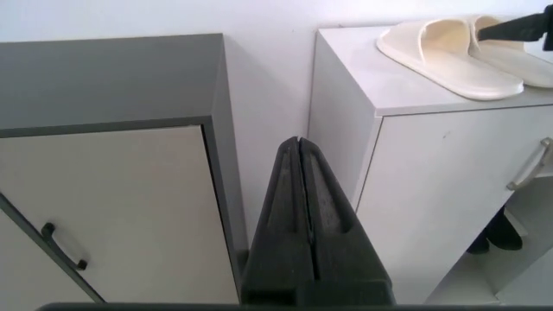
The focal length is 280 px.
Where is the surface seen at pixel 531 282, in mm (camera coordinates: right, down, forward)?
(462, 222, 504)

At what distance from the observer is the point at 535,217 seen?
0.487 meters

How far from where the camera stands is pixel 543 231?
18.63 inches

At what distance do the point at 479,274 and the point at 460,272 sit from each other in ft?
0.116

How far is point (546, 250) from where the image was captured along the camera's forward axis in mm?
470

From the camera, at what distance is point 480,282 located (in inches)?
24.22

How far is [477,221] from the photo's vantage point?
1.204 feet

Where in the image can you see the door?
(441,180)

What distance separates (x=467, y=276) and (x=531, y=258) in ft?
0.529

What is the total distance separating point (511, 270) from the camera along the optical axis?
542 mm

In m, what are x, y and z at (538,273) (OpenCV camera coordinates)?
(0.460, 0.198, 0.489)

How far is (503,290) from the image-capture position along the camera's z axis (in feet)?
1.849

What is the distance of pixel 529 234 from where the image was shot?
1.637 feet
